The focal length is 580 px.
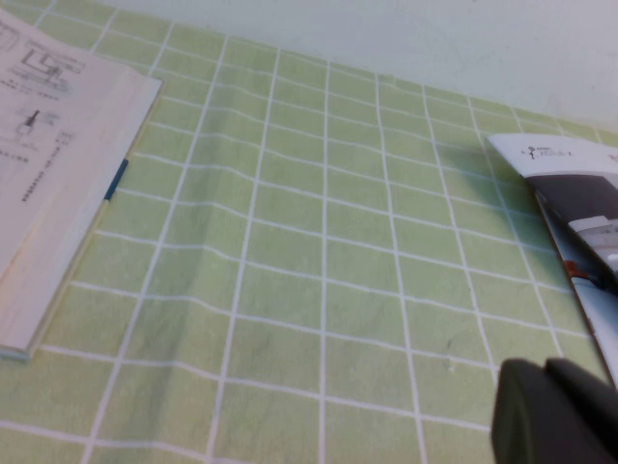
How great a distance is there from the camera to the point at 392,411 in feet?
0.959

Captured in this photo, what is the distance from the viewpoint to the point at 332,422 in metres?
0.279

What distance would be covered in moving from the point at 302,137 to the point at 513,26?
0.239m

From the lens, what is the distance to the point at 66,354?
0.875ft

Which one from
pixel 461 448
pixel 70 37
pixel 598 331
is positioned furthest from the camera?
pixel 70 37

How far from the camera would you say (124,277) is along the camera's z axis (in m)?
0.307

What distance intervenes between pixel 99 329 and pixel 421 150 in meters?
0.307

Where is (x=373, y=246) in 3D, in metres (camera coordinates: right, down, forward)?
(0.043, 0.001, 0.380)

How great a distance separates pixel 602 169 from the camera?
45.9cm

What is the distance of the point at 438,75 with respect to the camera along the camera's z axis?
1.880ft

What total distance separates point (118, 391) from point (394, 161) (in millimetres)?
284

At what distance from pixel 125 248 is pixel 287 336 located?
0.101 metres

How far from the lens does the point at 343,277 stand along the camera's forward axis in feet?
1.151

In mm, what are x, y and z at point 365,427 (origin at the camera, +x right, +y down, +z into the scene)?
(28, 87, 282)

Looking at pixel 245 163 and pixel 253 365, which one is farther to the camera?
pixel 245 163

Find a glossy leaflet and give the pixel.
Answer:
(579, 213)

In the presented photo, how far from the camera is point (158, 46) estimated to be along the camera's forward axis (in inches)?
19.31

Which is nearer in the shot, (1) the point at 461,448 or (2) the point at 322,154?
(1) the point at 461,448
